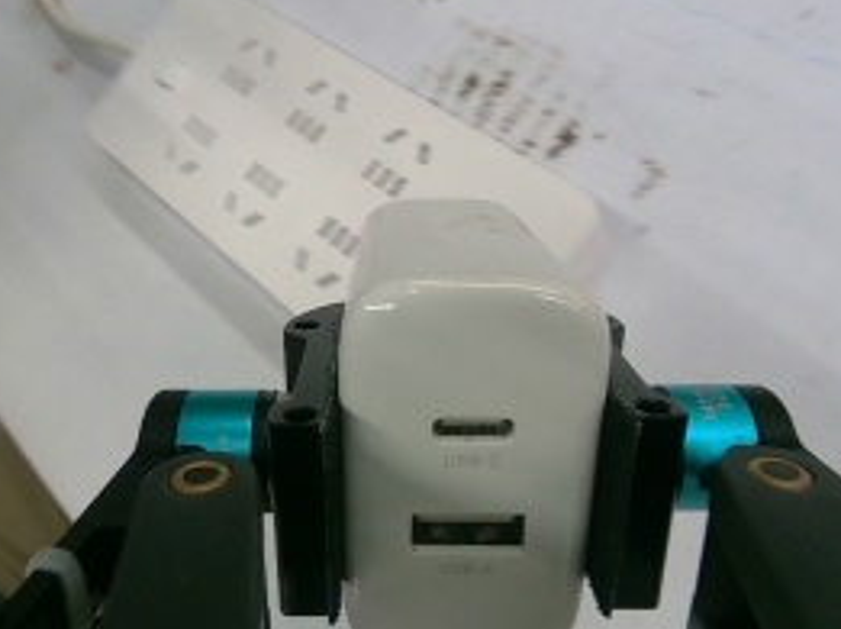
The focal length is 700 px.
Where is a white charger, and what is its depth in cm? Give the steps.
Pixel: (475, 337)
Opposite edges: (346, 430), (597, 430)
Apparent span = 597 - 346 = 251 px
Actual span ≈ 3.0 cm
Distance from the camera = focal length × actual span / apparent span = 700 × 3.0 / 251 = 8.4 cm
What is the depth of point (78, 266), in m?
0.327
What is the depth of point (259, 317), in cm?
28.0
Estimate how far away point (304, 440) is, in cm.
7.7
